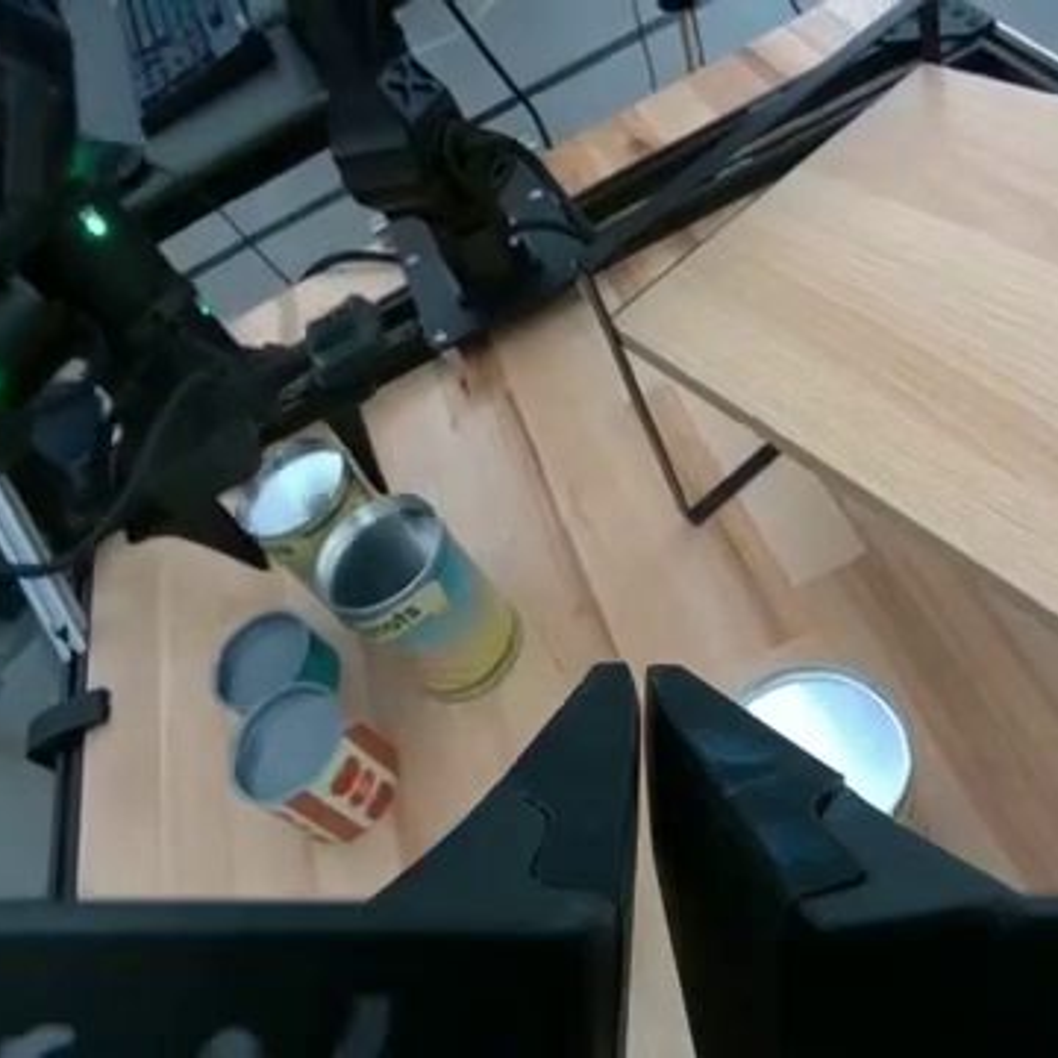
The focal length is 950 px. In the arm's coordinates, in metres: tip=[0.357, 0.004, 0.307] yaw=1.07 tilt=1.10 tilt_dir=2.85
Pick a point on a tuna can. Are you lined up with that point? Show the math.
Tuna can: at (815, 703)
Where the gripper would land if lowered straight down: (857, 1031)
Gap right in the image ≈ 0.002 m
Gap up in the image ≈ 0.115 m
Image right, in the arm's axes = (cos(yaw), sin(yaw)) = (cos(1.07), sin(1.07)) = (0.480, 0.877)
Image up, in the arm's axes = (-sin(yaw), cos(yaw)) = (-0.877, 0.480)
Move = gap right × image right + gap up × image up = 0.002 × (0.480, 0.877) + 0.115 × (-0.877, 0.480) = (-0.100, 0.057) m
New position = tip + move = (0.357, 0.004) + (-0.100, 0.057) = (0.257, 0.061) m
Distance to move = √((-0.100)² + 0.057²) = 0.115 m
Lined up (within 0.02 m)? 0.115 ≥ 0.02, so no
